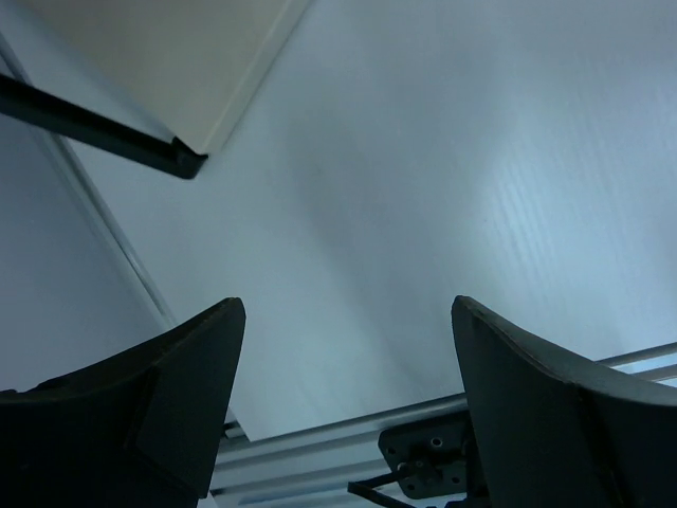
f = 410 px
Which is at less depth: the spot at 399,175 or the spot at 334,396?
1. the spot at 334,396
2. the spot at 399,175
2

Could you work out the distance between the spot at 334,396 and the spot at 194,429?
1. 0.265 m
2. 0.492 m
1

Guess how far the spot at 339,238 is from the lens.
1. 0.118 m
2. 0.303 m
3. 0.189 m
2

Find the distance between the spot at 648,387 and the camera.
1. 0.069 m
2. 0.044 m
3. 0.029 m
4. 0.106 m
1

